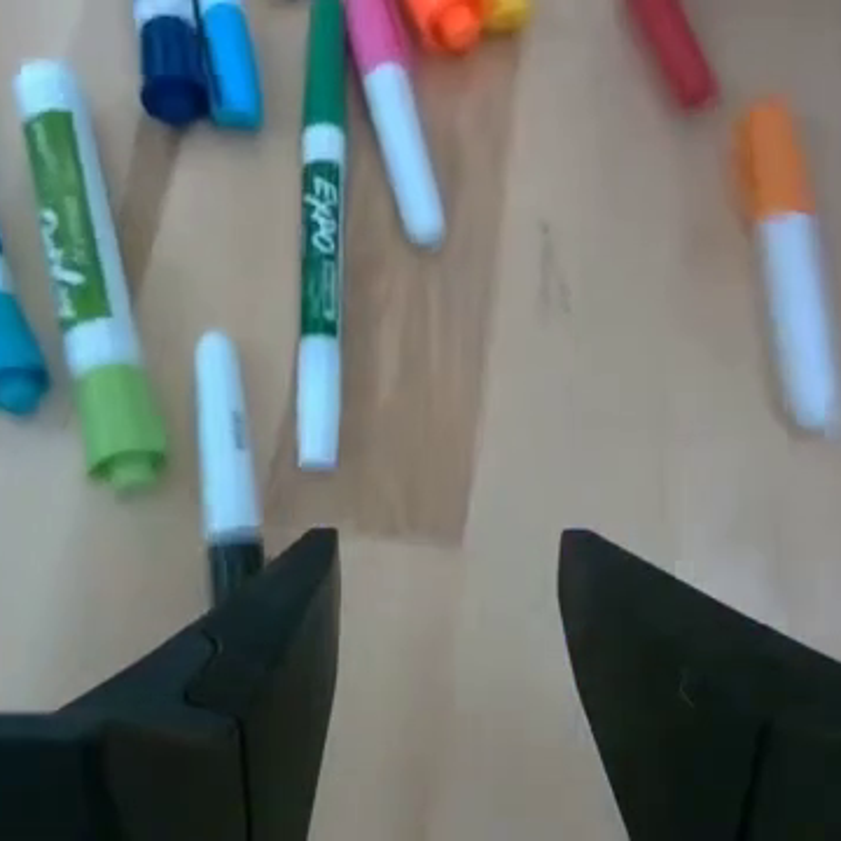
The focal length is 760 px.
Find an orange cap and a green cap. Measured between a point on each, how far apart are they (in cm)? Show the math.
Orange cap: at (774, 164), depth ~ 18.1 cm
Green cap: at (120, 424), depth ~ 16.5 cm
Difference across the image ~ 16.4 cm
Depth difference = 18.1 - 16.5 = 1.6 cm
Total distance = sqrt(difference across the image**2 + depth difference**2) = sqrt(16.4**2 + 1.6**2) = 16.5 cm
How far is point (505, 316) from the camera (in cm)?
18.3
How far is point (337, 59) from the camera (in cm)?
20.3
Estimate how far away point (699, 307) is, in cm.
18.0
